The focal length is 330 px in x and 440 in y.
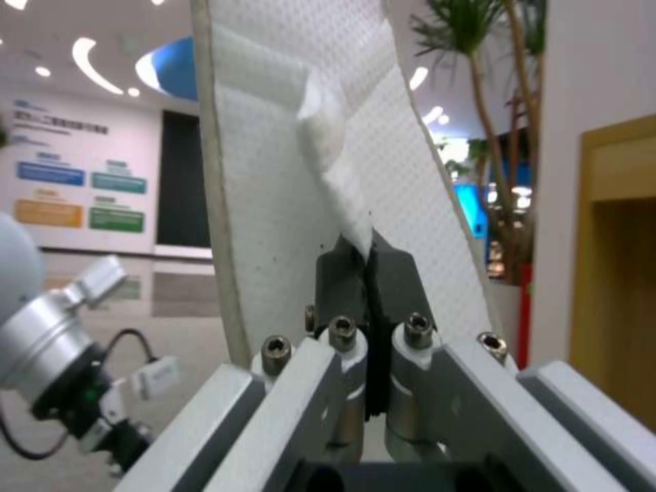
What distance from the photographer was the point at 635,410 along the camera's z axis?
64.5cm

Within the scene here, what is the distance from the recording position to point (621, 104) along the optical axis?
1.04 meters

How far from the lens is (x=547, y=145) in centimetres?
126.5

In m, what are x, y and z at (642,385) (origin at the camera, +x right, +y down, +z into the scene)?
(0.638, 0.212, 0.651)

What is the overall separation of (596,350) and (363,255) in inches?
27.01

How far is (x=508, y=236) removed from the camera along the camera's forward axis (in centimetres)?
175.7

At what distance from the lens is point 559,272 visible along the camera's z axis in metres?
1.21

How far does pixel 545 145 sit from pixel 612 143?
2.672 ft

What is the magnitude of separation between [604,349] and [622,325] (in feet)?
0.21

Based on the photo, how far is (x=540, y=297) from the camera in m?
1.27

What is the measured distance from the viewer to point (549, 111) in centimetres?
126.5

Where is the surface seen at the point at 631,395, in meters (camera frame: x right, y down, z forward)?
(0.605, 0.222, 0.638)

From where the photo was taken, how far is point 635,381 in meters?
0.64

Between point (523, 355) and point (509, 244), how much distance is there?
49.6 cm

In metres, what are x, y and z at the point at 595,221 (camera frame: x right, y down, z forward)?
(0.485, -0.033, 0.581)

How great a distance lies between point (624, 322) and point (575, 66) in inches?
34.76

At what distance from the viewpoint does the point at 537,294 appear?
4.142ft

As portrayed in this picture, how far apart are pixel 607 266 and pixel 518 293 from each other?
104.7 centimetres
